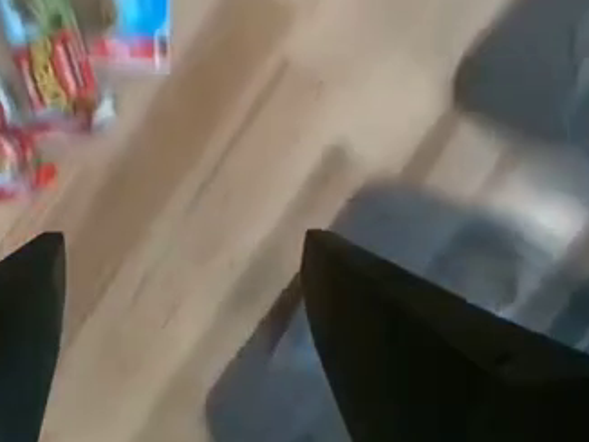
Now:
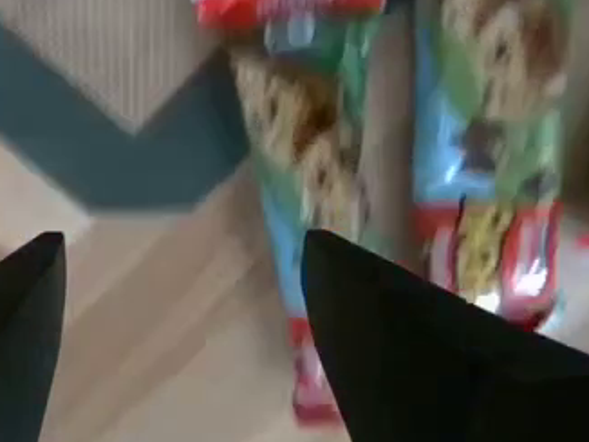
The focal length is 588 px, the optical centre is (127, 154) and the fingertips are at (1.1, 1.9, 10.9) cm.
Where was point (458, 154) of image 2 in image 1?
[16, 15]
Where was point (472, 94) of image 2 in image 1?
out of view
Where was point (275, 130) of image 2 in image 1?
out of view
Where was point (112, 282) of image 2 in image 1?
out of view
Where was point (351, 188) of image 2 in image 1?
out of view
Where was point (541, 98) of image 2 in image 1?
out of view
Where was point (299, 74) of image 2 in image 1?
out of view
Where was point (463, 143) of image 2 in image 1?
[14, 6]
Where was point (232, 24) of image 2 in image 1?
out of view
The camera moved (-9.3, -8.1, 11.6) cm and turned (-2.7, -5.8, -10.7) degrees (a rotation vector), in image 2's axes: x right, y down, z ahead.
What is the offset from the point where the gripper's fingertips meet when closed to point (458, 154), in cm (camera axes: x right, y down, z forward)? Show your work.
Same point in image 1: (16, 15)
Lens distortion: small
With the camera's turn undone = (16, 15) rotated by (2.7, 5.8, 10.7) degrees = (106, -25)
Parallax in x = 106 - 458 = -352 px
Pixels from centre = 106 - 127 = -21 px
Depth = (focal length · move right - pixels from centre · move ahead) / parallax = (588 · (-9.3) - (-21) · 11.6) / (-352) = (-5468.4 - (-243.6)) / (-352) = -5224.8 / (-352) = 14.8 cm
Right of the camera = (x - centre x) · depth / focal length = (458 - 127) · 14.8 / 588 = 8.3 cm
Down from the camera = (y - centre y) · depth / focal length = (154 - 154) · 14.8 / 588 = 0.0 cm
From the fingertips = (right, down, depth) - fingertips = (8.3, 0.0, 14.8) - (1.1, 1.9, 10.9) = (7.2, -1.9, 3.9) cm
Between the fingers? no
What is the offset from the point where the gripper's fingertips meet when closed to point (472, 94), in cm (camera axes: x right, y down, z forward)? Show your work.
Same point in image 1: out of view, so can't triangulate
Depth by eye ≈ 14.1 cm
Right of the camera = (x - centre x) · depth / focal length = (472 - 127) · 14.1 / 588 = 8.3 cm
Down from the camera = (y - centre y) · depth / focal length = (94 - 154) · 14.1 / 588 = -1.4 cm
From the fingertips = (right, down, depth) - fingertips = (8.3, -1.4, 14.1) - (1.1, 1.9, 10.9) = (7.2, -3.3, 3.2) cm
Between the fingers? no
